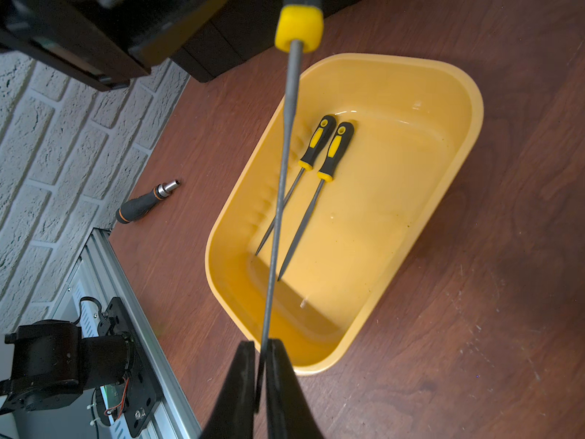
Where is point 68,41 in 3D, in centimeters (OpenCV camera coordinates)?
(-6.1, -4.5, 5.9)

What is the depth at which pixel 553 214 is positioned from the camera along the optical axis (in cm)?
19.6

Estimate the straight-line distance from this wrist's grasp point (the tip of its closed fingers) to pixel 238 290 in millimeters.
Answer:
162

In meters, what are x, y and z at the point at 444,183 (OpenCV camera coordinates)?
(0.095, -0.021, 0.171)

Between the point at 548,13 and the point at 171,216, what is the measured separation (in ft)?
1.57

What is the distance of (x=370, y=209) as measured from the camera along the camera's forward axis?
0.25 meters

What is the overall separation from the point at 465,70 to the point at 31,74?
57.9cm

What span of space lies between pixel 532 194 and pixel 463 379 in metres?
0.14

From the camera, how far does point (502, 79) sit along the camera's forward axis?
23.0 centimetres

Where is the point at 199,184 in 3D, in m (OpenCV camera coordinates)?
(-0.154, -0.053, 0.387)

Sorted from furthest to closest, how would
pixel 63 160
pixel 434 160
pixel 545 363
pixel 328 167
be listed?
1. pixel 63 160
2. pixel 328 167
3. pixel 434 160
4. pixel 545 363

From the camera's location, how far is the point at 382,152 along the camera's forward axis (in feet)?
0.84

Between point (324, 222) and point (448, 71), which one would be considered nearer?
point (448, 71)

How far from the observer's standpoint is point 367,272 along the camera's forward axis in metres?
0.24

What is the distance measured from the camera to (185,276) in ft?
1.15

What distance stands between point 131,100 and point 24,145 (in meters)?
0.19

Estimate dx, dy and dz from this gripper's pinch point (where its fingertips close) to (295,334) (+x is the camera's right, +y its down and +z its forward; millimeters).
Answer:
(13, 52, 141)

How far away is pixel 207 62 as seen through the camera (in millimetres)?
394

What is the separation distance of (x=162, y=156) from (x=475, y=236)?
0.49m

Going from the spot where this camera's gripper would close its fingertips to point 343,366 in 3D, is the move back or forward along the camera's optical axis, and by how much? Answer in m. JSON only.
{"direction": "forward", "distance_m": 0.134}

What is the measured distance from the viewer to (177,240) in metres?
0.38

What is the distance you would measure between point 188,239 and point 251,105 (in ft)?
0.70

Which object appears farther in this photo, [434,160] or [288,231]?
[288,231]

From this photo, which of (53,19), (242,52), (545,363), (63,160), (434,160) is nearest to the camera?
(53,19)

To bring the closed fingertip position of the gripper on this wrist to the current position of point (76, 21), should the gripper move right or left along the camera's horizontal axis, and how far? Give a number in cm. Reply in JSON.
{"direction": "left", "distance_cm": 4.4}

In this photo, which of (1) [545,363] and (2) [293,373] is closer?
(2) [293,373]

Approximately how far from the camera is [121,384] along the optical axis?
339 mm
